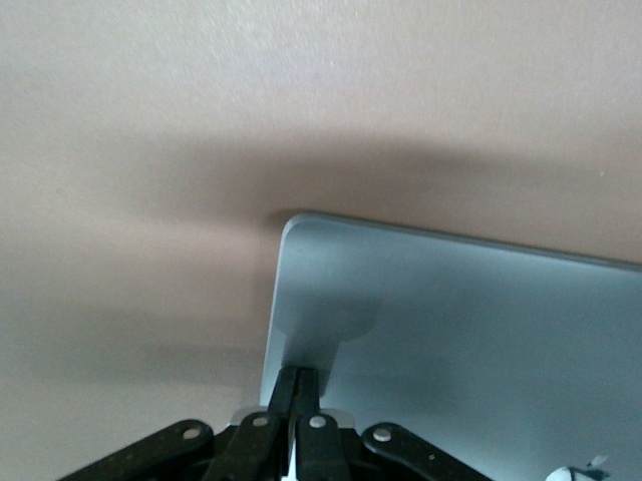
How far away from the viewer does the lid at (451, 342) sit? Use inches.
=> 6.2
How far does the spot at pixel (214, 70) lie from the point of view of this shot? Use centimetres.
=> 12.3
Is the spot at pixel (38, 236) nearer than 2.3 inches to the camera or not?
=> no
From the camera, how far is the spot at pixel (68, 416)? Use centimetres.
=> 17.1
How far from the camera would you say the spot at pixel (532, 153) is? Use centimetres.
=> 13.5
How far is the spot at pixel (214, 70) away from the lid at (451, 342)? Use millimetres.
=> 133
